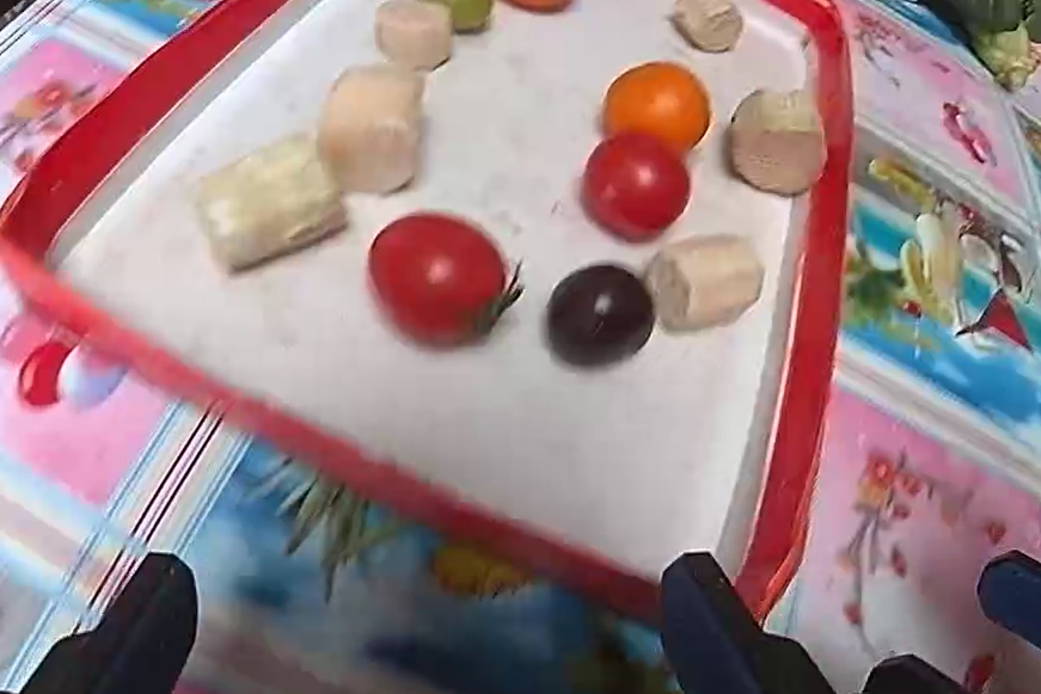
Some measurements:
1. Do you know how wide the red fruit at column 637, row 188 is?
1.2 inches.
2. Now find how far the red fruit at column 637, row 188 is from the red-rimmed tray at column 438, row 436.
3.5 inches.
